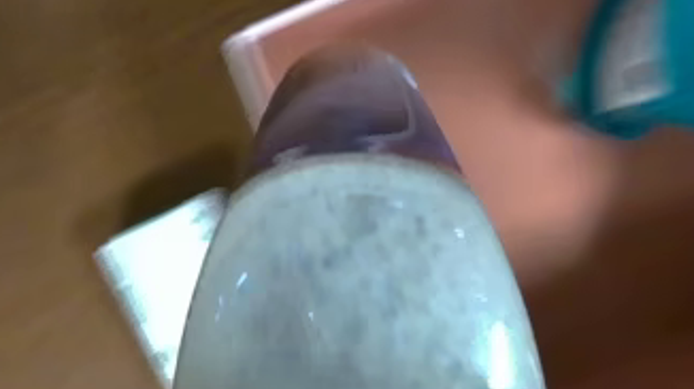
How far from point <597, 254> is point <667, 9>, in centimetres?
14.9
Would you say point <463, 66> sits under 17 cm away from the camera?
No
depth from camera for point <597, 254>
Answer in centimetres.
33.5
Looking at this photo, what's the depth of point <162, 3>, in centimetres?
33.5
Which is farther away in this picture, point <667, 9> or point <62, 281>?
point <62, 281>
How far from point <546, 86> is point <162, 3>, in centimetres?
18.5
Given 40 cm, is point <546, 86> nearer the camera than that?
Yes
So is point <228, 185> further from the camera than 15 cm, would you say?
Yes
